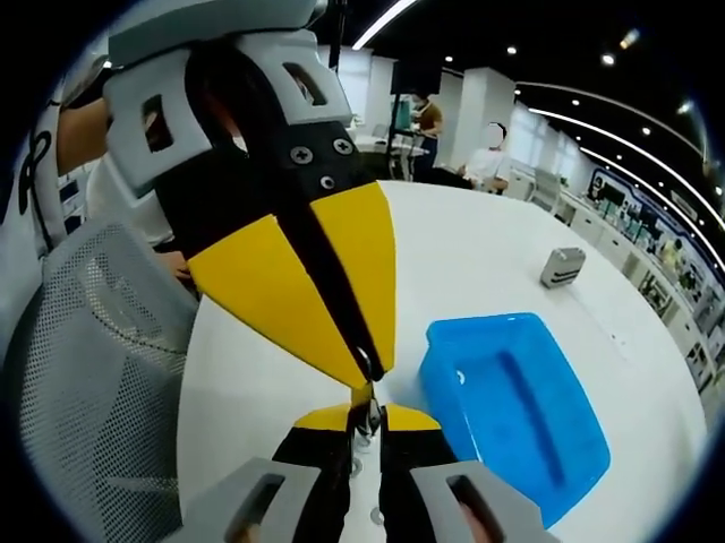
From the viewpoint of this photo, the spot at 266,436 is 0.136m away.
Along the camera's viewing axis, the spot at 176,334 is 0.198m out.
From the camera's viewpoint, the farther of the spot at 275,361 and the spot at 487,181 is the spot at 487,181.
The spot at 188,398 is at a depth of 0.141m.
